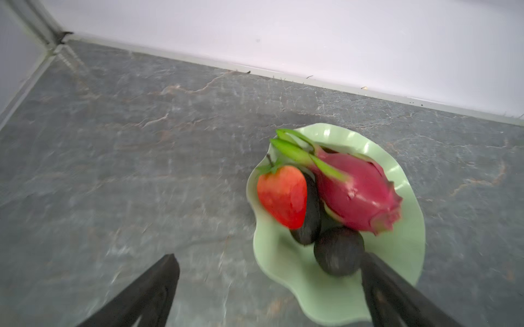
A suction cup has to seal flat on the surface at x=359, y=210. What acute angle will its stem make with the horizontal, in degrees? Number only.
42
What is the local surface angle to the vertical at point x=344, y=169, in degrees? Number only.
62
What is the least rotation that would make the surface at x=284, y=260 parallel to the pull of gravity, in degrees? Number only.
34
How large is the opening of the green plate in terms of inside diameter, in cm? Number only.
20.9
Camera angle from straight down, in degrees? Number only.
24
